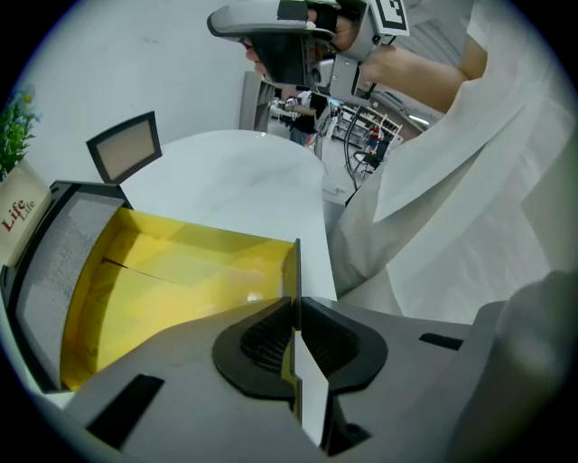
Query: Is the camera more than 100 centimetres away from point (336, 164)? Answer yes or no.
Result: Yes.
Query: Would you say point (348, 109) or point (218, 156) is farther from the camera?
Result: Point (348, 109).
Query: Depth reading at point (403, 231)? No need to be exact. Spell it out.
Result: Seventeen centimetres.
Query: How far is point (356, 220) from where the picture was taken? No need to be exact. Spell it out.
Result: Twenty-six centimetres.
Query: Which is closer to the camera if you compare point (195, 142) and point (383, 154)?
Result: Point (195, 142).
